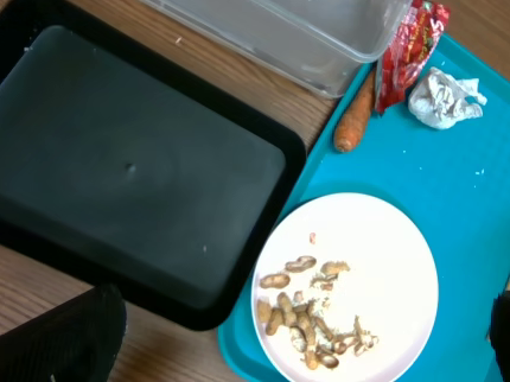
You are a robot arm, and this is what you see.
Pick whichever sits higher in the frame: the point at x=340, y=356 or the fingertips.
The fingertips.
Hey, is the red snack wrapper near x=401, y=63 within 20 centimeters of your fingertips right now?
Nope.
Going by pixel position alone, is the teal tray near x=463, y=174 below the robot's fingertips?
Nope.
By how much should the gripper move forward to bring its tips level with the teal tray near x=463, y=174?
12.5 inches.
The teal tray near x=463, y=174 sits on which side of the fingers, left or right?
Right.
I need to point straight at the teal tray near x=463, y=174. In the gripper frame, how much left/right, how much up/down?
Right 6.8 inches, down 4.9 inches.
